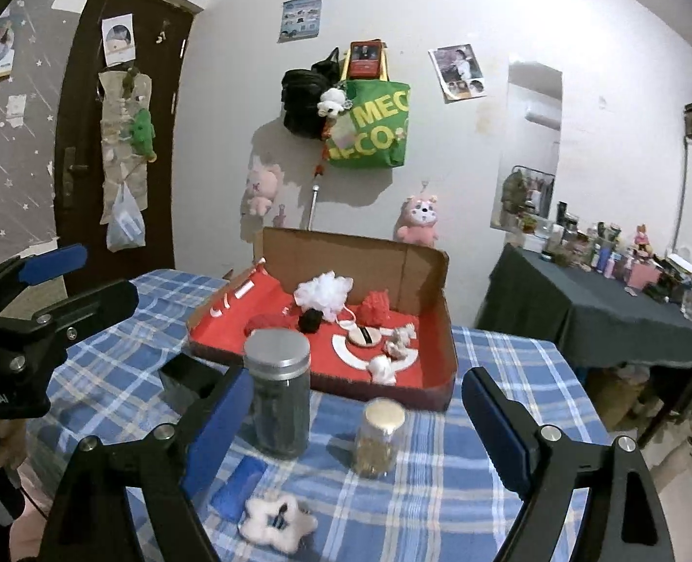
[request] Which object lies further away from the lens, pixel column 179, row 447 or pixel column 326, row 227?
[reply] pixel column 326, row 227
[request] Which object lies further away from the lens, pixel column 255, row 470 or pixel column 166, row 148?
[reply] pixel column 166, row 148
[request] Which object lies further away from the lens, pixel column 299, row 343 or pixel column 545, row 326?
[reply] pixel column 545, row 326
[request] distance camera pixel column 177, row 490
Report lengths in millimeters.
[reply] 47 millimeters
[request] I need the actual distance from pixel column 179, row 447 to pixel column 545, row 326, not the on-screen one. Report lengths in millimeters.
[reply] 970 millimeters
